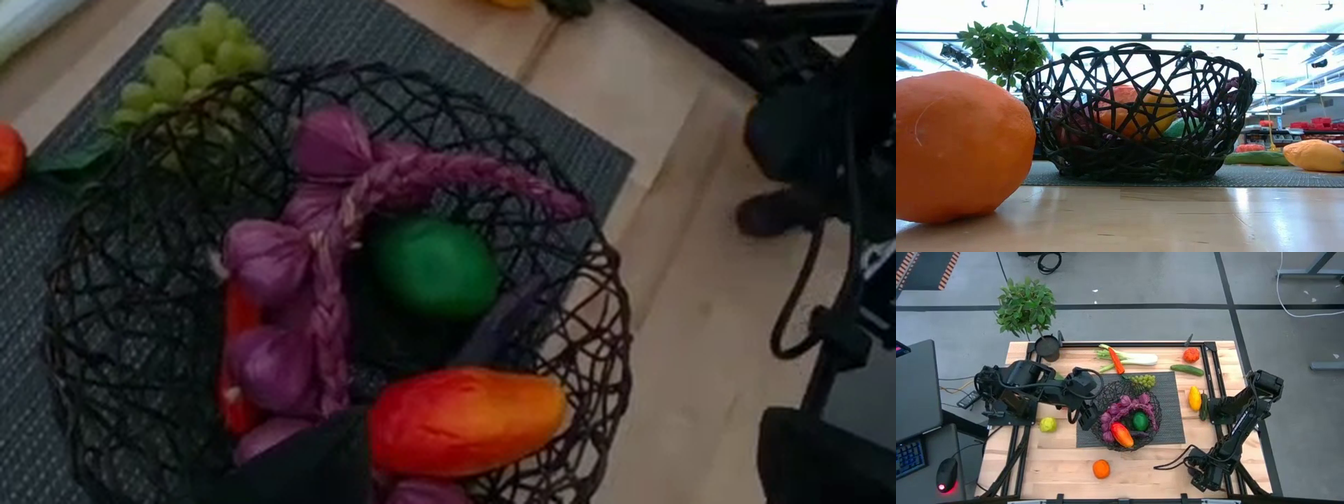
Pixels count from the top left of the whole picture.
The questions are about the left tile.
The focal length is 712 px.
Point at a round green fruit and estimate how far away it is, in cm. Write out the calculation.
Pixel: (434, 266)
Edge pixels: (364, 253), (500, 283)
Apparent size = √((500 − 364)² + (283 − 253)²) = 139 px
Real size ≈ 8.9 cm
Depth = focal length × real size ÷ apparent size = 712 × 8.9 ÷ 139 = 45.6 cm
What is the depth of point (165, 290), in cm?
43.2
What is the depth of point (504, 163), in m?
0.43
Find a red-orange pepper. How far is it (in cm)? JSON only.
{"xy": [465, 422], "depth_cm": 38.5}
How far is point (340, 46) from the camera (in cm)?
54.1
